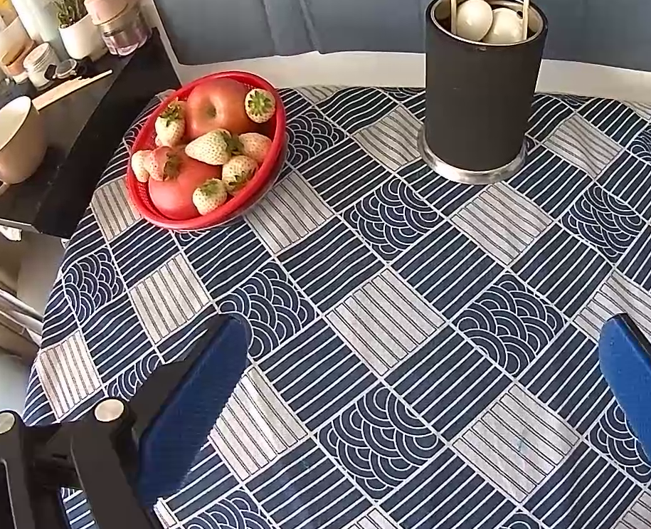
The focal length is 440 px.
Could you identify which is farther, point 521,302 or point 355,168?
point 355,168

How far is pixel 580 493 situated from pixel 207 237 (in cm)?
40.9

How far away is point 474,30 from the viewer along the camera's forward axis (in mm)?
333

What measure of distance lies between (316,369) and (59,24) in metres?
0.60

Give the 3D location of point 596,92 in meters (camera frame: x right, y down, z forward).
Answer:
(0.341, -0.215, 0.449)

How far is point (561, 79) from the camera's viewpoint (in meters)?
0.47

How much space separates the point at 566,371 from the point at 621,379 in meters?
0.26

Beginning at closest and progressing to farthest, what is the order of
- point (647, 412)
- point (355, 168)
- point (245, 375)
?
1. point (647, 412)
2. point (245, 375)
3. point (355, 168)

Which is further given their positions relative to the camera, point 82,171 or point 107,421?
point 82,171

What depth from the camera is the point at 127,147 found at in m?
0.52

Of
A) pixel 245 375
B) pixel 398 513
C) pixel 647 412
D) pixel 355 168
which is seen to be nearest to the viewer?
pixel 647 412

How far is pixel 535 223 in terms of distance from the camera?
379 millimetres

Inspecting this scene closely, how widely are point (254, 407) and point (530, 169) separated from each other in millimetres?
353

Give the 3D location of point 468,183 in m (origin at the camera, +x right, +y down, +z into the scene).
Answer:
(0.142, -0.080, 0.415)

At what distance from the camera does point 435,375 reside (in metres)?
0.34

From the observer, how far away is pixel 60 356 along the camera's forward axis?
40.2 cm

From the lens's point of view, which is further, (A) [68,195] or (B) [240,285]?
(A) [68,195]

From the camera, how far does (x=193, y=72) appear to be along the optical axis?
62.7cm

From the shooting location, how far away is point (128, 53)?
53.5cm

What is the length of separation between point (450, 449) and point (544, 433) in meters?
0.07

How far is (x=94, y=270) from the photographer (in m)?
0.45

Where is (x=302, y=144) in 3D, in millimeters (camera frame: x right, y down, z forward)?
(-28, -132, 478)

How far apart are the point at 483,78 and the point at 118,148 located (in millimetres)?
452
